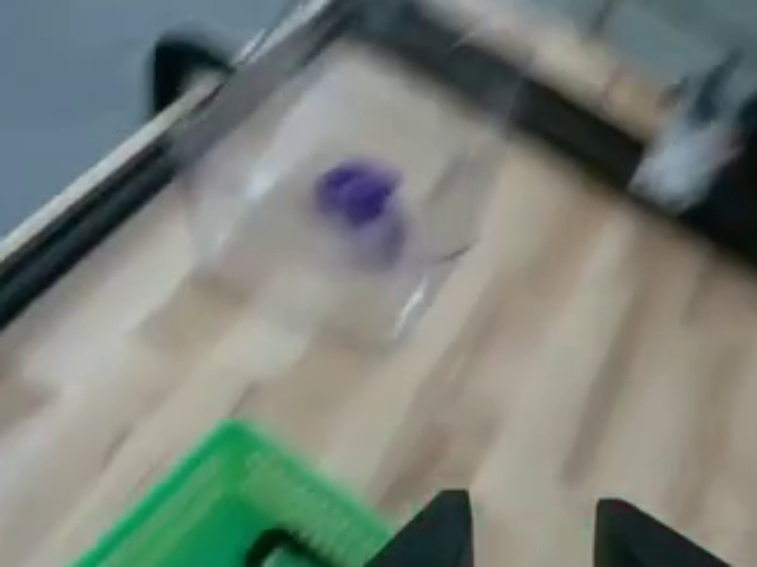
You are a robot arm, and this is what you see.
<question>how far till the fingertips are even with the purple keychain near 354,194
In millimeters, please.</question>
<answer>About 438 millimeters.</answer>
